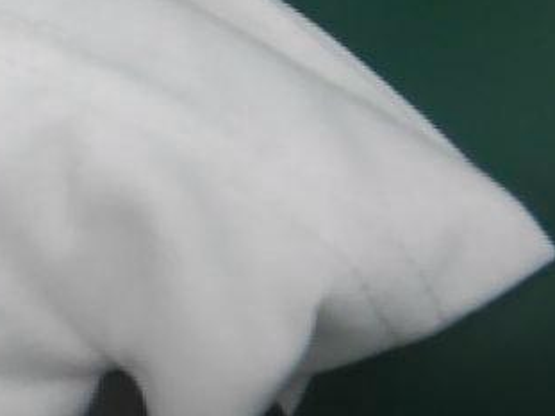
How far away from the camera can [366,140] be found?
0.111 meters

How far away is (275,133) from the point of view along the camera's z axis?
0.360ft

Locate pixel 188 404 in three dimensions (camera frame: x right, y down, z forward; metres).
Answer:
(-0.011, 0.023, 0.104)

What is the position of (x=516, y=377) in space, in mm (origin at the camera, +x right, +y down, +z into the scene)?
(29, 21, 112)

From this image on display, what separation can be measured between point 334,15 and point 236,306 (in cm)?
4.2

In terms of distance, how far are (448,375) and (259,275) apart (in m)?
0.029

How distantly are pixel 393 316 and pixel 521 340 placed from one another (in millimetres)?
16

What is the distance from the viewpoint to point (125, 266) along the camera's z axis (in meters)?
0.110

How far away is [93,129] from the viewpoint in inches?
4.40

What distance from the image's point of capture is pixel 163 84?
11.2cm

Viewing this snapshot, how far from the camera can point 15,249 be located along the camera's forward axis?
0.115 metres

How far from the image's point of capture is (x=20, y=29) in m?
0.116

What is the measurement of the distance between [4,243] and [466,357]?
62 millimetres

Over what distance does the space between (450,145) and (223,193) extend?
2.9 cm

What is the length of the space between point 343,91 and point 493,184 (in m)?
0.022

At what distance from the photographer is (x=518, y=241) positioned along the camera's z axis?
11.0 centimetres

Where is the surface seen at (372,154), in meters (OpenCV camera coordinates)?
(0.011, -0.007, 0.110)

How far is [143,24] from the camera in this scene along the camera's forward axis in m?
0.115
